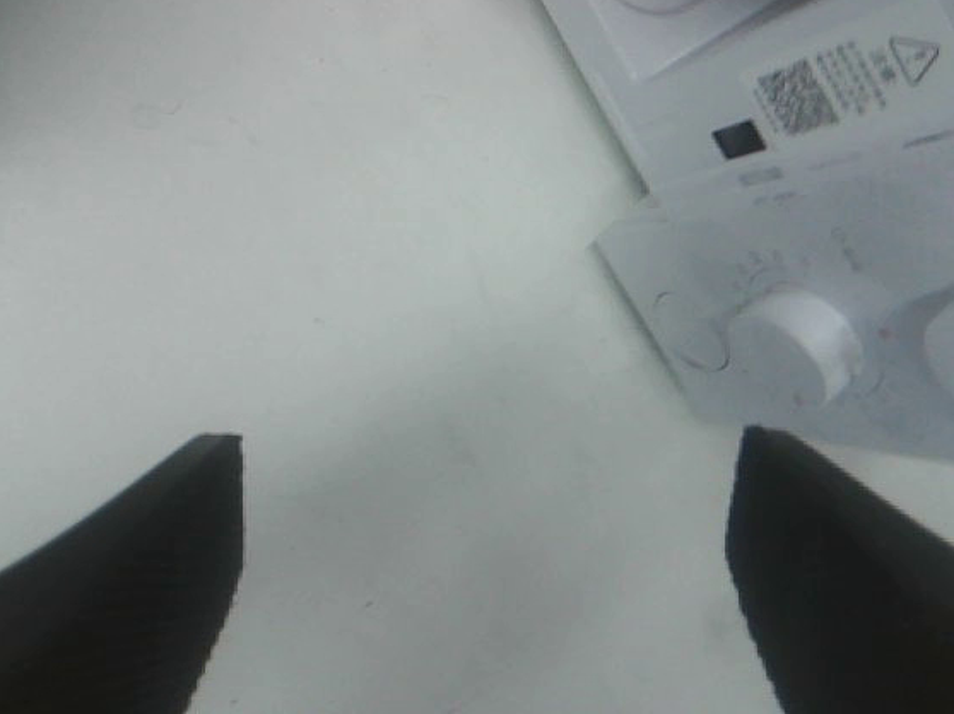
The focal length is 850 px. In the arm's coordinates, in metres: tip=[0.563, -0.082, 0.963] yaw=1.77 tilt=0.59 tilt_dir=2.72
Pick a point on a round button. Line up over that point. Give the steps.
Round button: pixel (799, 354)
Where the gripper would land: (276, 412)
Offset right in the picture: about 0.135 m
Offset up in the picture: about 0.021 m
Picture right, in the arm's axes = (cos(yaw), sin(yaw)) = (cos(1.77), sin(1.77)) = (-0.198, 0.980)
Picture up, in the arm's axes = (-sin(yaw), cos(yaw)) = (-0.980, -0.198)
Move = offset right * picture right + offset up * picture up = 0.135 * (-0.198, 0.980) + 0.021 * (-0.980, -0.198) = (-0.047, 0.128) m
New position = tip + move = (0.563, -0.082) + (-0.047, 0.128) = (0.516, 0.046) m
Length of the move = sqrt((-0.047)^2 + 0.128^2) = 0.136 m
Already lined up (within 0.02 m)? 0.136 >= 0.02, so no
